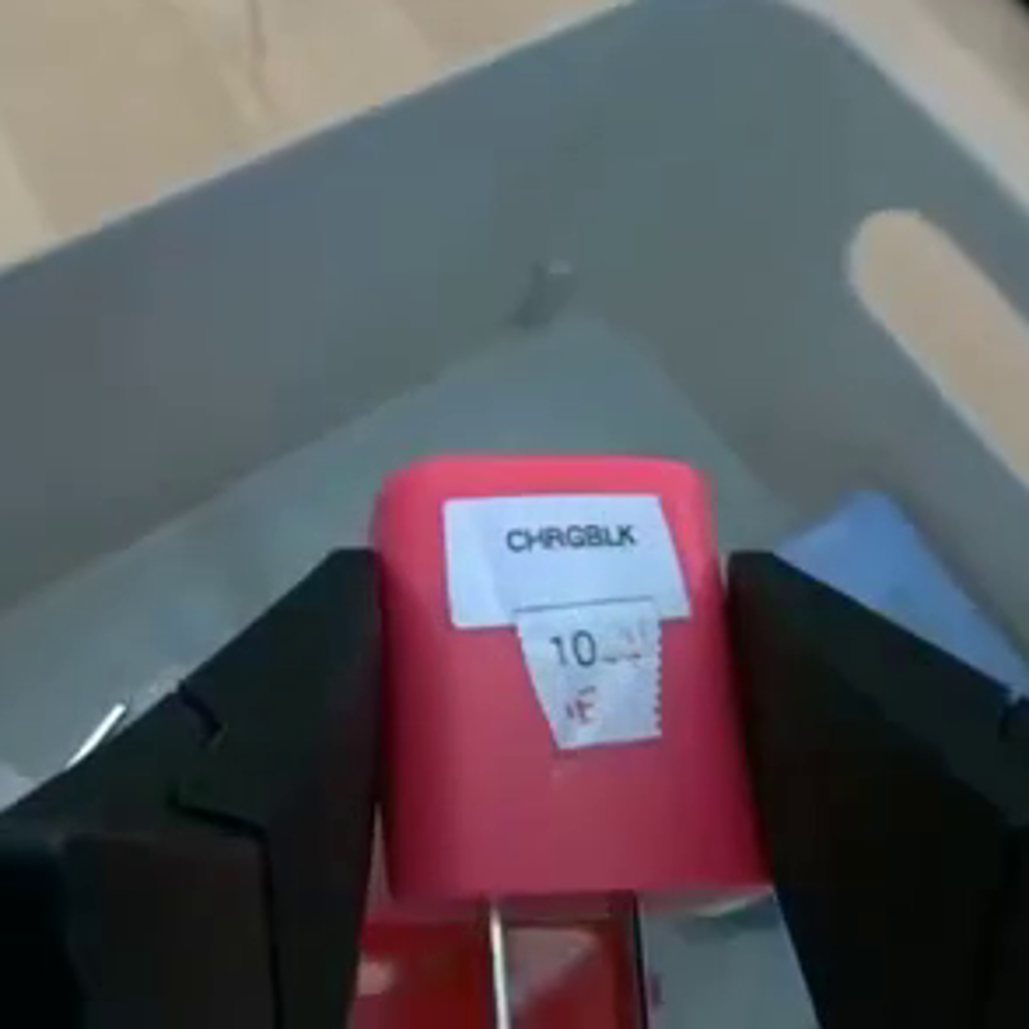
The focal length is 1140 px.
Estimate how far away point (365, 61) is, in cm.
25.2
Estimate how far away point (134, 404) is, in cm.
15.8
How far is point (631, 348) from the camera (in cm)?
22.8
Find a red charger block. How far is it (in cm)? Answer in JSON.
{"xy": [561, 670], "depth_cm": 9.1}
